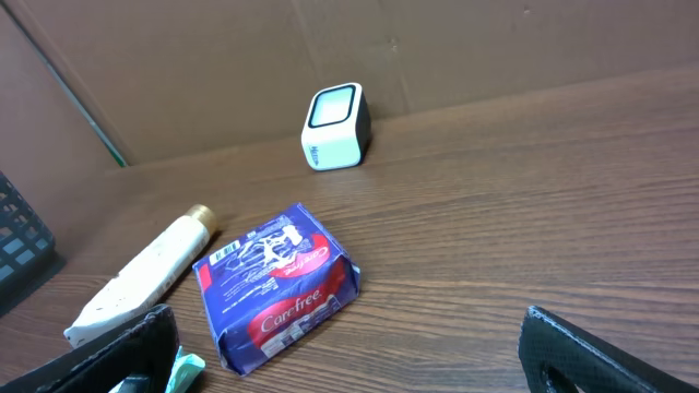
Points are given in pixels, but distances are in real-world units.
The straight-line distance between the point at [202, 47] and the point at [250, 126] is 179mm.
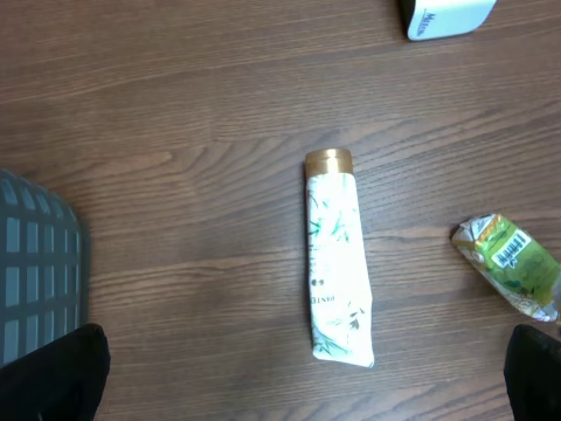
The straight-line distance between the point at [138, 170] and the point at [174, 398] is 239mm.
